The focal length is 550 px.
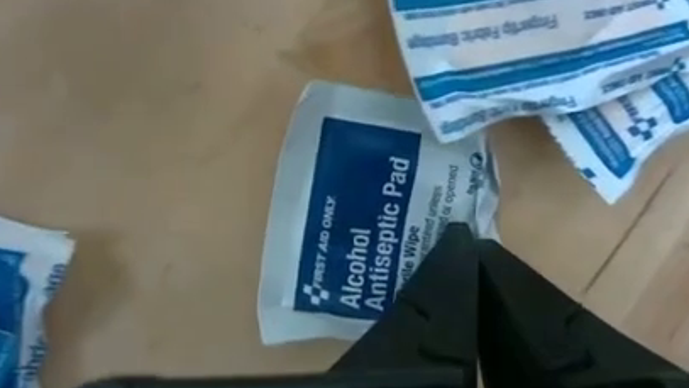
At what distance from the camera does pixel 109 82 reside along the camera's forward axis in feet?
0.331

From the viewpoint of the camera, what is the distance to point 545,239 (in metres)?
0.108

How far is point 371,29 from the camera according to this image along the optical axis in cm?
10.2

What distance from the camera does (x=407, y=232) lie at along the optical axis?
0.106m

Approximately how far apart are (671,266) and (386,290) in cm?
6.2

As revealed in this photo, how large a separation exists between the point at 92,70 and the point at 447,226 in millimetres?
69

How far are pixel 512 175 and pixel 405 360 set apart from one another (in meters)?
0.056

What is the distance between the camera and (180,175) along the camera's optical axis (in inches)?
4.06

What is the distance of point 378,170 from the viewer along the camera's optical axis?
4.10 inches

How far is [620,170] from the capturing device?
96 millimetres

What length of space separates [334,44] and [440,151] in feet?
0.093

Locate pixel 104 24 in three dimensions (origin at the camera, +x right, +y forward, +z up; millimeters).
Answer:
(-41, 100, 29)

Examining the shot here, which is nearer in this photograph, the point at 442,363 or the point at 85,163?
the point at 442,363

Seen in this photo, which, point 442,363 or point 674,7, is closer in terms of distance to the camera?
point 442,363

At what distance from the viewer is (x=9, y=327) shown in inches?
4.03

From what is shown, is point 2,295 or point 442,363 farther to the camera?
point 2,295

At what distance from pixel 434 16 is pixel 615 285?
0.068 meters

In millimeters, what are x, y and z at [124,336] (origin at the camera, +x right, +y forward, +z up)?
(-39, 106, -25)

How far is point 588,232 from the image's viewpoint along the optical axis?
0.108 m

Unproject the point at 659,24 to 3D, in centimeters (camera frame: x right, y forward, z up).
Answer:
(5.9, 9.4, 3.2)

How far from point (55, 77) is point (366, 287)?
2.59 inches
